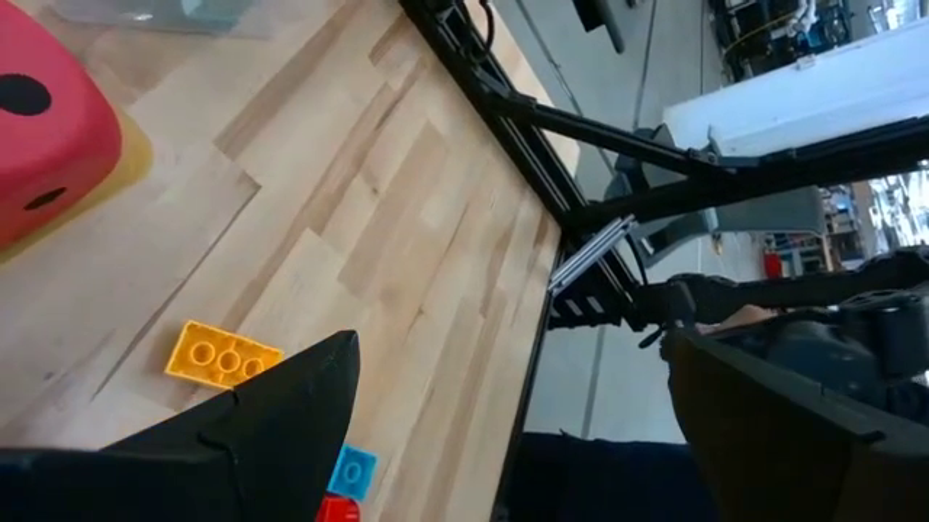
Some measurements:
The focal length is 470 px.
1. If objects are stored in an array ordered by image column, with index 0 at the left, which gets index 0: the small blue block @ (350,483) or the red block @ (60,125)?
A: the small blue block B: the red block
B
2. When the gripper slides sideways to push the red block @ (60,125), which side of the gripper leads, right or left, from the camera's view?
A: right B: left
B
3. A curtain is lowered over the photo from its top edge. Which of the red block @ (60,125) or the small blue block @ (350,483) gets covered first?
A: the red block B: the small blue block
A
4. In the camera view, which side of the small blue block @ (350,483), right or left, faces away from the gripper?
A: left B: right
A
